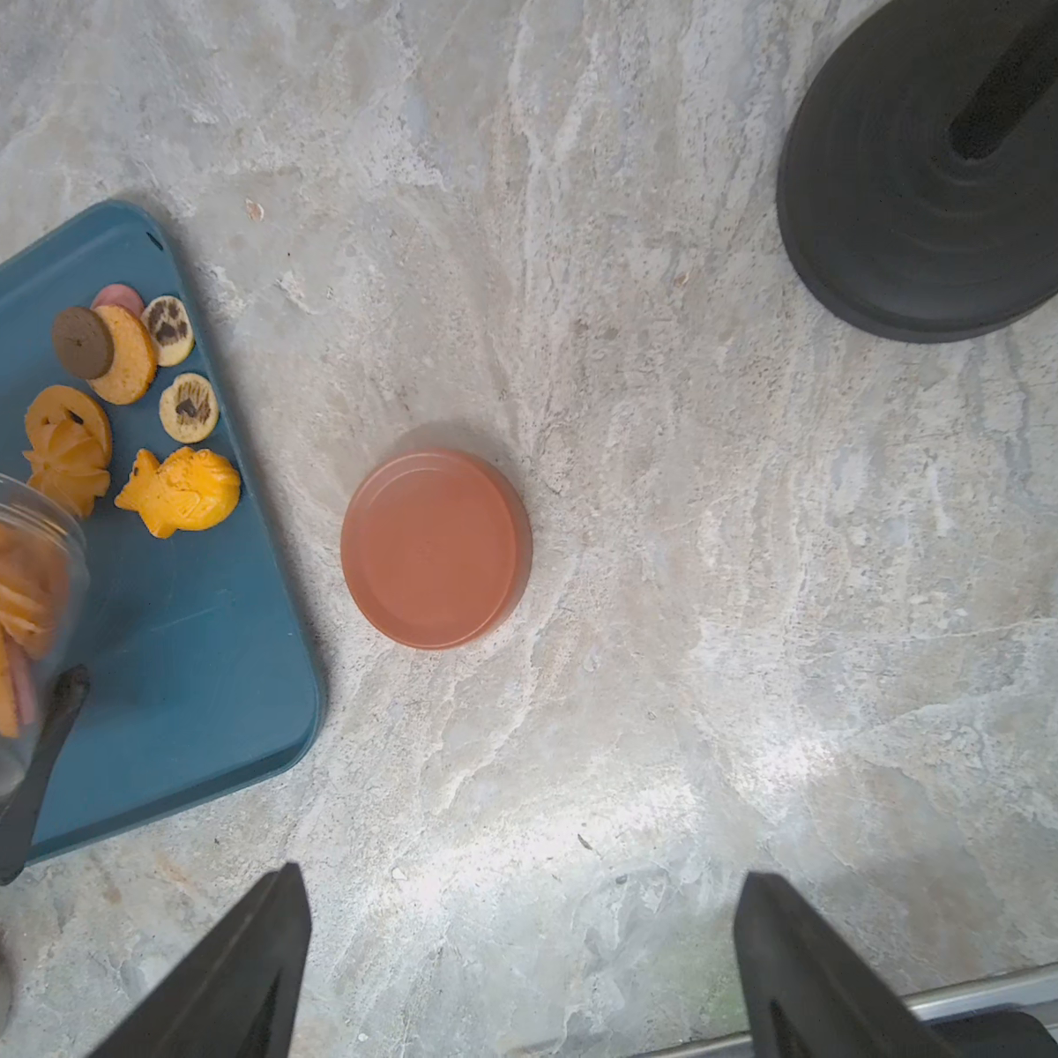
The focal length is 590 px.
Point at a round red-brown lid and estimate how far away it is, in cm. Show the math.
Location: (436, 547)
Edges: (340, 549), (532, 549)
Apparent size = 532 − 340 = 192 px
Physical size ≈ 8.6 cm
Depth = focal length × physical size ÷ apparent size = 590 × 8.6 ÷ 192 = 26.4 cm
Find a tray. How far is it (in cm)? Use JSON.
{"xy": [194, 659], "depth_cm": 30.0}
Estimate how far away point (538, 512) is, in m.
0.26
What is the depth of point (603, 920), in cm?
26.7
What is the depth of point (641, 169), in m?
0.24
